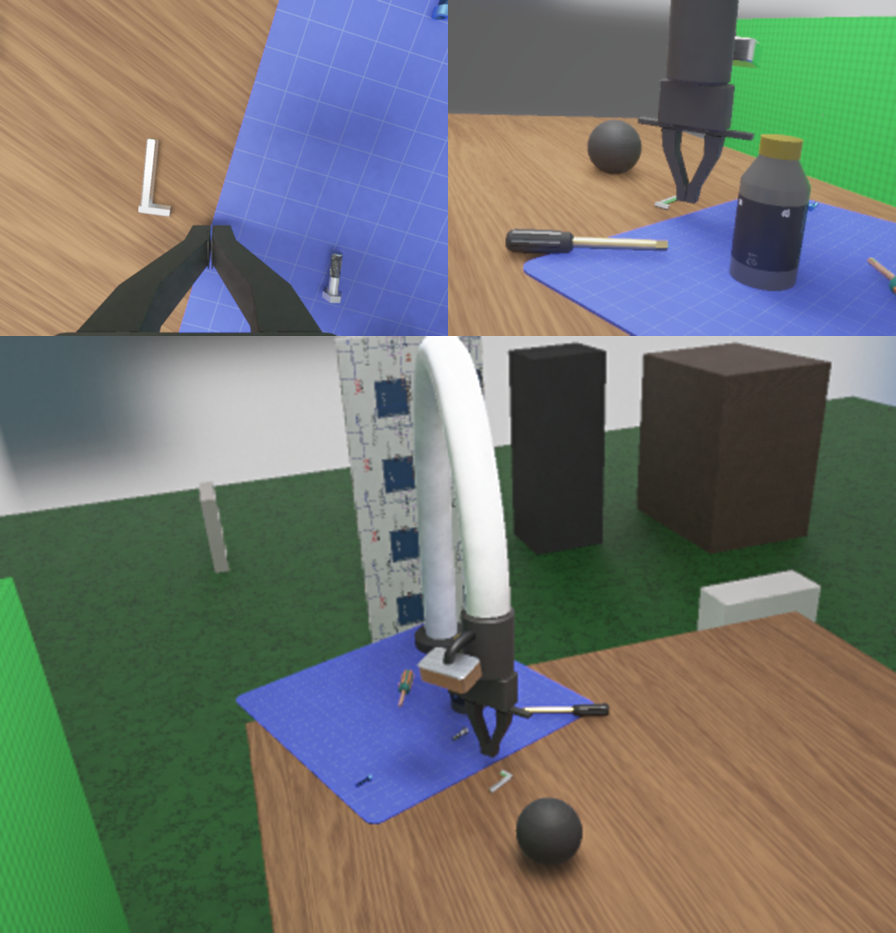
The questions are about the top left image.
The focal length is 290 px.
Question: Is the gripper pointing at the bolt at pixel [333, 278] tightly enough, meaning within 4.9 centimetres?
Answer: no

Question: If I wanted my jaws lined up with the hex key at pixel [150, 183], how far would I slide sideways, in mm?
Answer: left 33 millimetres

